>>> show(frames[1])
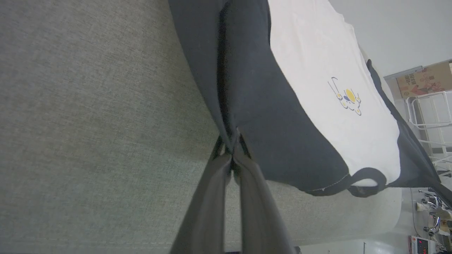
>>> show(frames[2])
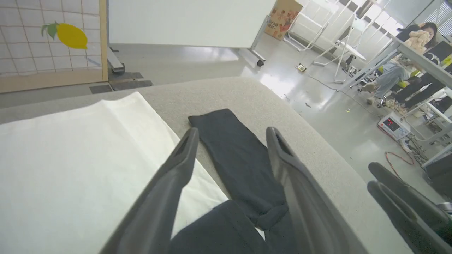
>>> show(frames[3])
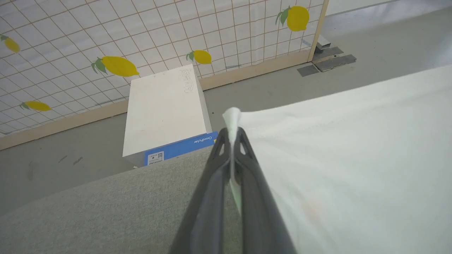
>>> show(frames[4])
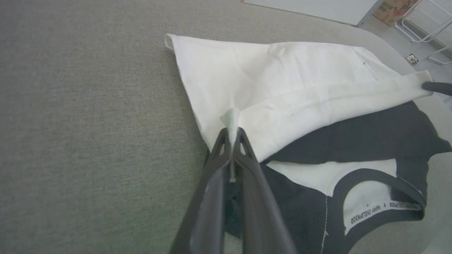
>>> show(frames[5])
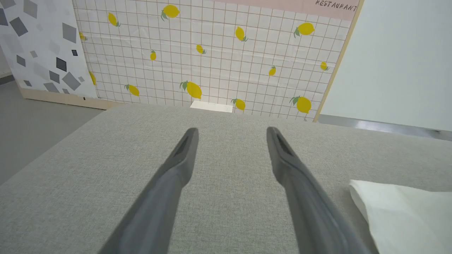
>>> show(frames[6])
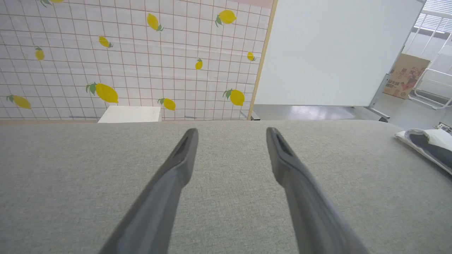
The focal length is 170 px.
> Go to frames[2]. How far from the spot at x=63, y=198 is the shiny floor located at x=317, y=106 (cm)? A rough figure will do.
169 cm.
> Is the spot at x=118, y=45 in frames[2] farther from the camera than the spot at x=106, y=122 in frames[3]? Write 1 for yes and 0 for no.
1
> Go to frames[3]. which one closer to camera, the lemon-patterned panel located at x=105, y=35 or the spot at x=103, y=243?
The spot at x=103, y=243.
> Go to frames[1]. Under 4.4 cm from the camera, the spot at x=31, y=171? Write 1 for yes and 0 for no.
0
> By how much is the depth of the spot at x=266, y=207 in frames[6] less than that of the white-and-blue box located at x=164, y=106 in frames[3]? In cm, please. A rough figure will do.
29 cm.
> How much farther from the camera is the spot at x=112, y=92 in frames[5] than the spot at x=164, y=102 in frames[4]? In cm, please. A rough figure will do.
79 cm.
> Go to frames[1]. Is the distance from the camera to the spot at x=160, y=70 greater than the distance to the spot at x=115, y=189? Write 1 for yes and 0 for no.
1
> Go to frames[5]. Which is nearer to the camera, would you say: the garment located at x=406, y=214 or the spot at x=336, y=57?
The garment located at x=406, y=214.
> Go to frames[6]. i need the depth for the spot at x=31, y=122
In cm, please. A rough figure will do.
70 cm.
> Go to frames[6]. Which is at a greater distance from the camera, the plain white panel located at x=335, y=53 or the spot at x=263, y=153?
The plain white panel located at x=335, y=53.
